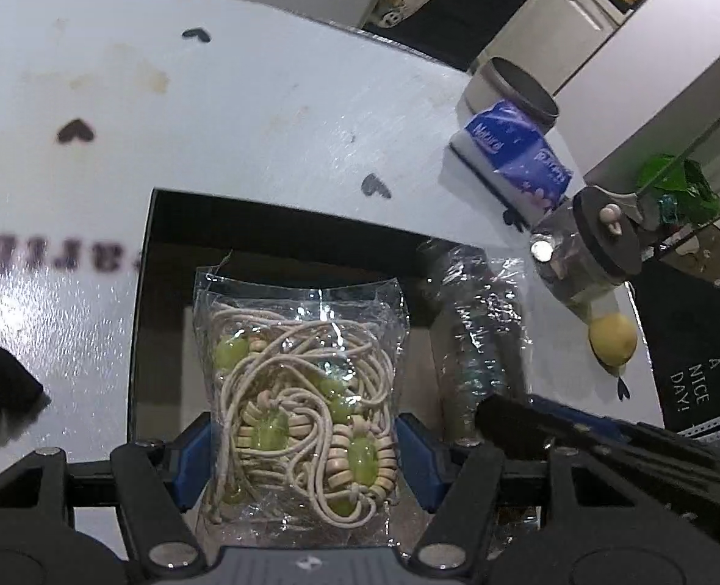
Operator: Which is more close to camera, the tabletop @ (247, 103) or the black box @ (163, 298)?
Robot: The black box.
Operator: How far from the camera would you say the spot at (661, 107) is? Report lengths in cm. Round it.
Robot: 127 cm.
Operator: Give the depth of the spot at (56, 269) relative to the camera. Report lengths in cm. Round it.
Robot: 22 cm.
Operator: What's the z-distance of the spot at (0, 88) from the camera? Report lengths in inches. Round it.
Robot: 10 in.
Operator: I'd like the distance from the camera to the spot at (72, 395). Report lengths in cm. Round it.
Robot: 19 cm.
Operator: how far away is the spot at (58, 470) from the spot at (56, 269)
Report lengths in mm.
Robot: 187 mm.
